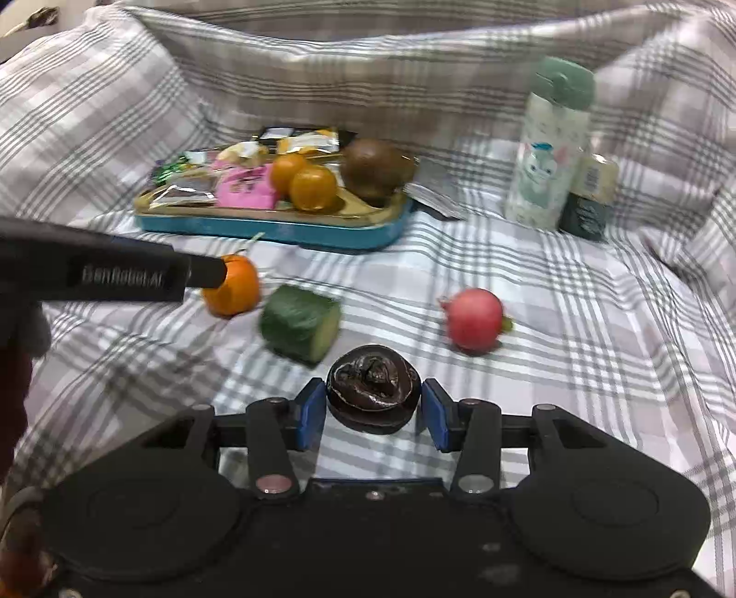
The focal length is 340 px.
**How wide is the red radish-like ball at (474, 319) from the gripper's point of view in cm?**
3.7 cm

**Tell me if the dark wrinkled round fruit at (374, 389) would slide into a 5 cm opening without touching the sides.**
yes

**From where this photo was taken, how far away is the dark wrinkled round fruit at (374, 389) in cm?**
13.1 cm

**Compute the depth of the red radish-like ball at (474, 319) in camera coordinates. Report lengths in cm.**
18.2 cm

